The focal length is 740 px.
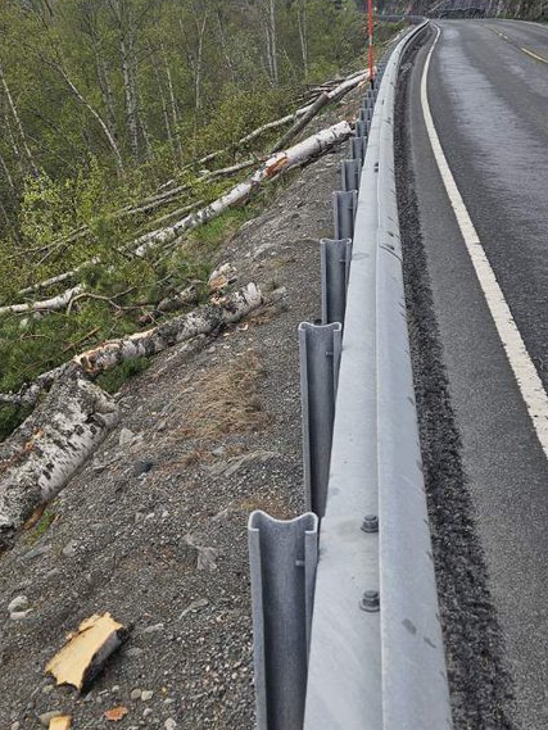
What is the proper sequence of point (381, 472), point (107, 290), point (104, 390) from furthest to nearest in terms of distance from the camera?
point (107, 290), point (104, 390), point (381, 472)

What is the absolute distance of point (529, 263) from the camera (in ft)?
20.3

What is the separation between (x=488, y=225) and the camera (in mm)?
7215

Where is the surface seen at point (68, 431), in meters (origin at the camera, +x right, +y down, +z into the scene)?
(-1.55, 0.47, 5.54)

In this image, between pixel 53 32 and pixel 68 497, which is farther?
pixel 53 32

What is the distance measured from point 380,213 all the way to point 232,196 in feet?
19.2

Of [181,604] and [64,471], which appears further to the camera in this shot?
[64,471]

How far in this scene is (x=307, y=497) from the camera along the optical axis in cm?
286

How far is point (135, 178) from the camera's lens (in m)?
14.3

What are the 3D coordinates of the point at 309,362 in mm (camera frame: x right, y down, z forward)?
(124, -26, 2767)

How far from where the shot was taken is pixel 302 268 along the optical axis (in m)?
6.77

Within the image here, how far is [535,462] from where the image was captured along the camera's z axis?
3733 mm

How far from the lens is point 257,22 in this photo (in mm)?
43571

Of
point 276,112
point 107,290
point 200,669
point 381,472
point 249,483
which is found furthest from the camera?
point 276,112

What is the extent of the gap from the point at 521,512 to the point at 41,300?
726 cm

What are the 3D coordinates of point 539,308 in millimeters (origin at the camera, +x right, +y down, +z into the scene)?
(1848, -435, 5358)

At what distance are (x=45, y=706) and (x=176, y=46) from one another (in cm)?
3774

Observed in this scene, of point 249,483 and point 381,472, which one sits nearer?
point 381,472

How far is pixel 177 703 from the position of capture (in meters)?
2.98

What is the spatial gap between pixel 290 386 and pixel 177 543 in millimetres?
1492

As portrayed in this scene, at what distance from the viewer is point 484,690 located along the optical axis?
8.51 ft

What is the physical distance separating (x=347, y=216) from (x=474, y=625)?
8.51 ft

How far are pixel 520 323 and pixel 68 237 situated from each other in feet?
22.2
